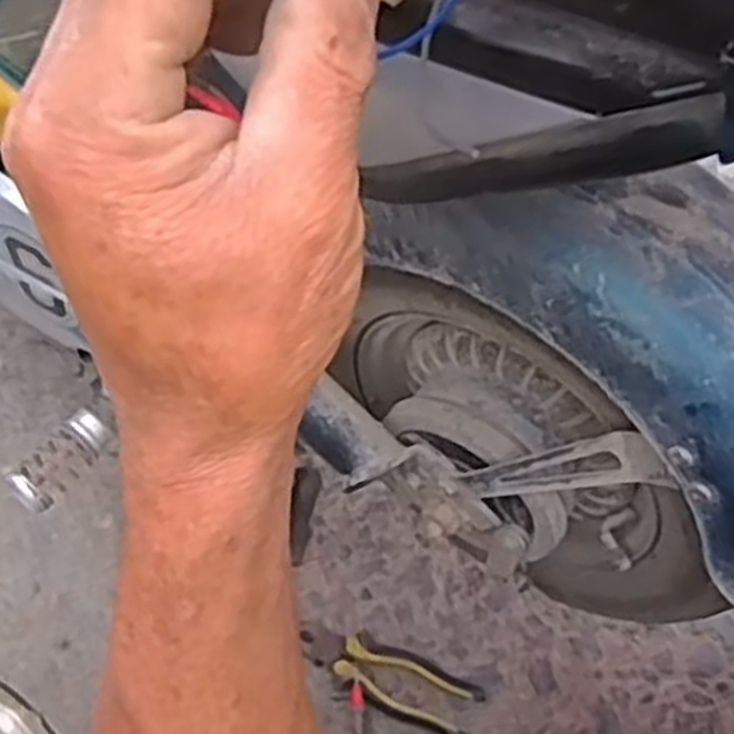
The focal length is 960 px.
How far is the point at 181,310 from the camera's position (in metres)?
0.20

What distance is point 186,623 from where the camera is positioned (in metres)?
0.24

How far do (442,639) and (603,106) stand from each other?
2.250ft

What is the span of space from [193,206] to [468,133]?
16.3 centimetres

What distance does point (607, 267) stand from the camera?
42.8 cm

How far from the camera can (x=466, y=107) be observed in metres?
0.32

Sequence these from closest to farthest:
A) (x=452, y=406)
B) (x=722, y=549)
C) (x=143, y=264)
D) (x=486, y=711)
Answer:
(x=143, y=264), (x=722, y=549), (x=452, y=406), (x=486, y=711)

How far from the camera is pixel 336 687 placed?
0.86 meters

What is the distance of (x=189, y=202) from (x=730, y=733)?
33.72 inches

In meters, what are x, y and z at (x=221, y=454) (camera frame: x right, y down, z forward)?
(-0.034, 0.021, 0.224)

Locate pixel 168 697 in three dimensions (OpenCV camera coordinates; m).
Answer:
(-0.052, 0.086, 0.247)

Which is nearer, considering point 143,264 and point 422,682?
point 143,264

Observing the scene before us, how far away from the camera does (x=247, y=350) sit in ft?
0.68

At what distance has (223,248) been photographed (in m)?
0.20

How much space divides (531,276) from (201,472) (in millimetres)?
252

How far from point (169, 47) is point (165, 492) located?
0.329ft

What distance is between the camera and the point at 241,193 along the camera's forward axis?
198mm

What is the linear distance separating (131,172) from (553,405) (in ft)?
1.31

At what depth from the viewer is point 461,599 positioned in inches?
35.72

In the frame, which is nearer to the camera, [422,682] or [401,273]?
[401,273]

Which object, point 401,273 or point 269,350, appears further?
point 401,273

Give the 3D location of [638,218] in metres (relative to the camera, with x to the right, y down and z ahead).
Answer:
(0.118, -0.064, 0.429)

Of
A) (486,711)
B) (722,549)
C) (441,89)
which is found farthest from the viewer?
(486,711)
